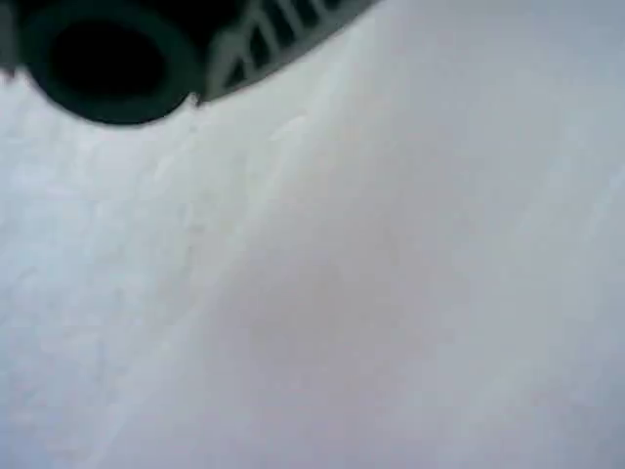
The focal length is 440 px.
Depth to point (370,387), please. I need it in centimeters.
Depth: 24.9 centimeters.

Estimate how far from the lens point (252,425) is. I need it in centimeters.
Maybe 24.5 centimeters.

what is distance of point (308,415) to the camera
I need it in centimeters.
I'd estimate 24.6 centimeters.

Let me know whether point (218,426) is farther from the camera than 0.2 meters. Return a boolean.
True

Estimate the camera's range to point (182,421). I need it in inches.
I'd say 9.6 inches.

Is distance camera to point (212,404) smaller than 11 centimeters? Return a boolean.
False

